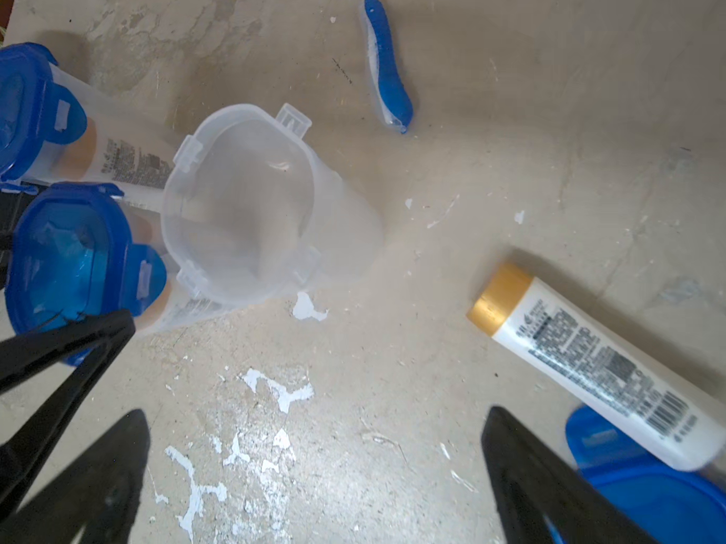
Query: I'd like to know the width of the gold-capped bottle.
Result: 3.8 cm
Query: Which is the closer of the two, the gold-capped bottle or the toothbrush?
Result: The gold-capped bottle
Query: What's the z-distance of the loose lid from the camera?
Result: 18.8 cm
